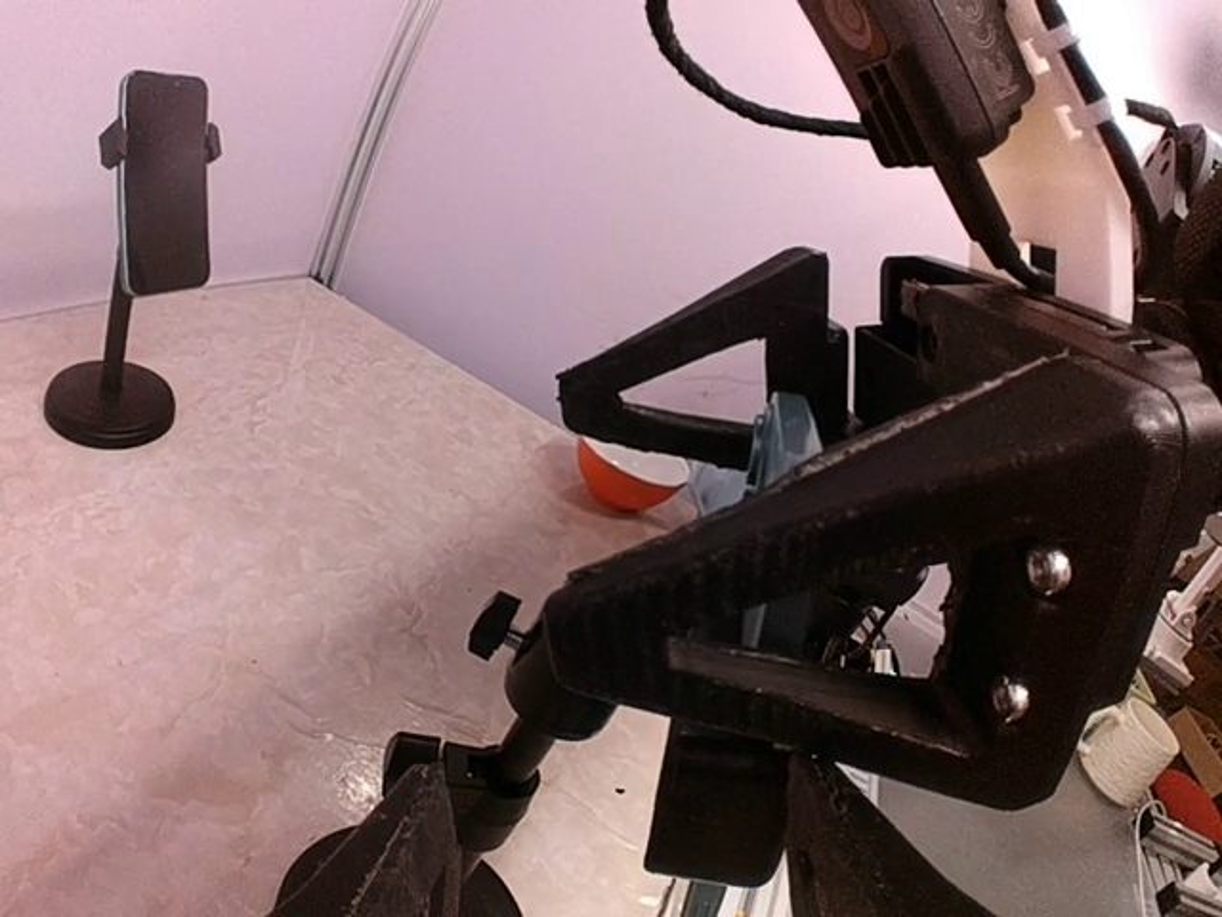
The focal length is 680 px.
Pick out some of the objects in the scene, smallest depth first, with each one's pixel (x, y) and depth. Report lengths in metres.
1. black smartphone: [163, 207]; 0.339 m
2. black phone stand: [111, 402]; 0.412 m
3. white mug: [1127, 746]; 0.525 m
4. orange bowl: [617, 476]; 0.610 m

